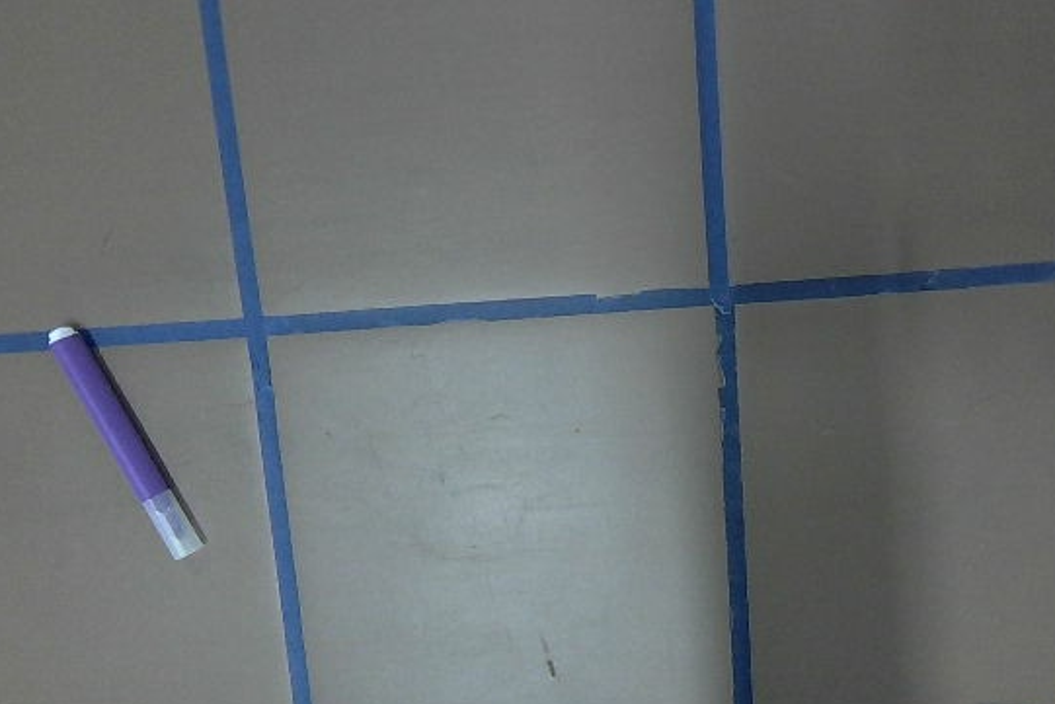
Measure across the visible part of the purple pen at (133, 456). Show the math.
Physical size ≈ 13.5 cm
Opposite edges: (58, 327), (190, 555)
Apparent size = √((190 − 58)² + (555 − 327)²) = 263 px
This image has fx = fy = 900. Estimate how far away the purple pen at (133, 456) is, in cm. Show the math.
Distance = focal length × physical size ÷ apparent size = 900 × 13.5 ÷ 263 = 46.2 cm
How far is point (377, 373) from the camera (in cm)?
46.9
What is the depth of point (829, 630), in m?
0.483
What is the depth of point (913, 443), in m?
0.466
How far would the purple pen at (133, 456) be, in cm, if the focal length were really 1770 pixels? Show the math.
Distance = focal length × physical size ÷ apparent size = 1770 × 13.5 ÷ 263 = 90.9 cm
